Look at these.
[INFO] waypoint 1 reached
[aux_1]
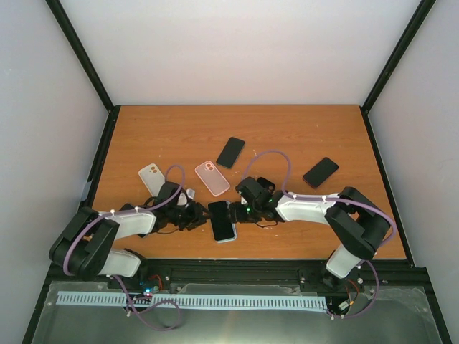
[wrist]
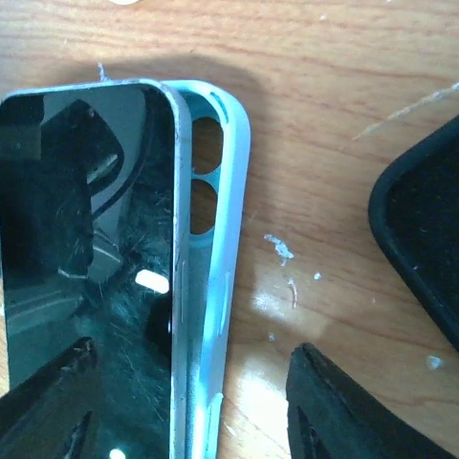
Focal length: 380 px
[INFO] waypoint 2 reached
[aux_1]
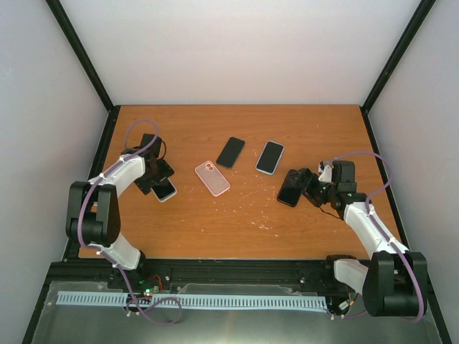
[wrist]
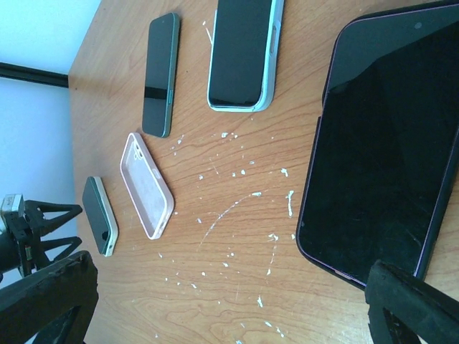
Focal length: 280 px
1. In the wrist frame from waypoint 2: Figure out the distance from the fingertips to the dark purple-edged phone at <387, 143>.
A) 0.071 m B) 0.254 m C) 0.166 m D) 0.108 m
D
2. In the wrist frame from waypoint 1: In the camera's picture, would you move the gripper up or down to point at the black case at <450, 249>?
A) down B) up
B
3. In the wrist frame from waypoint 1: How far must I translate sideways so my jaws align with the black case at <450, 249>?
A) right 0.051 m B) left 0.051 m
A
